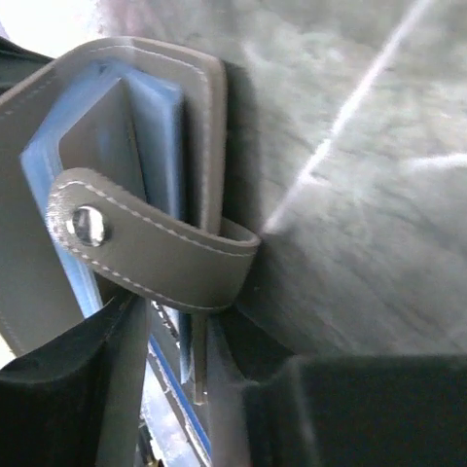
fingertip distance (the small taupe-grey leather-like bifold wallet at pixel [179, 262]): 0.06 metres.
